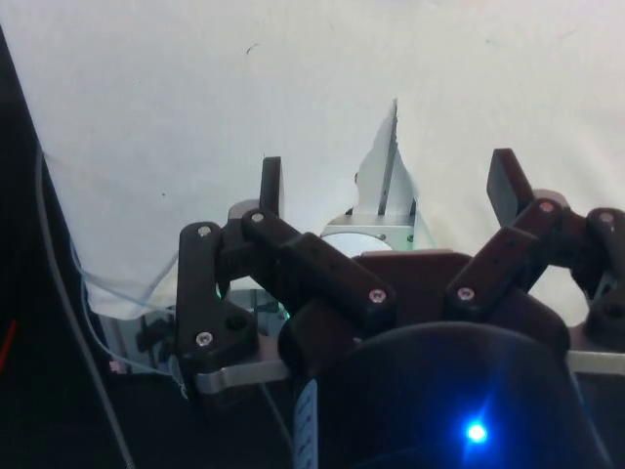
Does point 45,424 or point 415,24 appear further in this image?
point 45,424

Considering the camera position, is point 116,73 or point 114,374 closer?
point 116,73

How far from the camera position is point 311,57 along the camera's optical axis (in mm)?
575

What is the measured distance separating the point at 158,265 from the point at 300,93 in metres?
0.313

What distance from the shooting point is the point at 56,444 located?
942 mm

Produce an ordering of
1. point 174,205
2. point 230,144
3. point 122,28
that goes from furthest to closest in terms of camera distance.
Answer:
point 174,205, point 230,144, point 122,28

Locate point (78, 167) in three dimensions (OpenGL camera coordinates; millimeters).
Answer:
(-260, 85, -663)

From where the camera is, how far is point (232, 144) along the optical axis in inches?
25.36

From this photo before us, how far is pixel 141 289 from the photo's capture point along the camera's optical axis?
0.806 metres

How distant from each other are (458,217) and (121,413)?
620 millimetres

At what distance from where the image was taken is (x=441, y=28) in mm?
560

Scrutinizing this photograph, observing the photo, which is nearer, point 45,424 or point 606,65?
point 606,65

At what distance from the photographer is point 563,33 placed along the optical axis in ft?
1.856

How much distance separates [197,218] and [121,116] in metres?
0.154

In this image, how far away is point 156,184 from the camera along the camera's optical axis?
681mm

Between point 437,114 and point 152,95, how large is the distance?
29.2 centimetres

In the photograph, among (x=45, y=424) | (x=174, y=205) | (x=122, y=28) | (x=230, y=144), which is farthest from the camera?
(x=45, y=424)

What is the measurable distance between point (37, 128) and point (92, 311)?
30.0cm

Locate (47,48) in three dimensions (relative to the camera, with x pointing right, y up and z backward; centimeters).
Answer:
(-25.0, 18.4, -56.3)

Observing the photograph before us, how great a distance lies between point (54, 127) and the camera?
0.625 metres

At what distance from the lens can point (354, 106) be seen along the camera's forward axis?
2.016ft

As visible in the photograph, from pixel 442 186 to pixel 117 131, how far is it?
36.6cm

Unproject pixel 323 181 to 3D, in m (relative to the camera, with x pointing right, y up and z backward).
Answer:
(0.011, 0.072, -0.675)
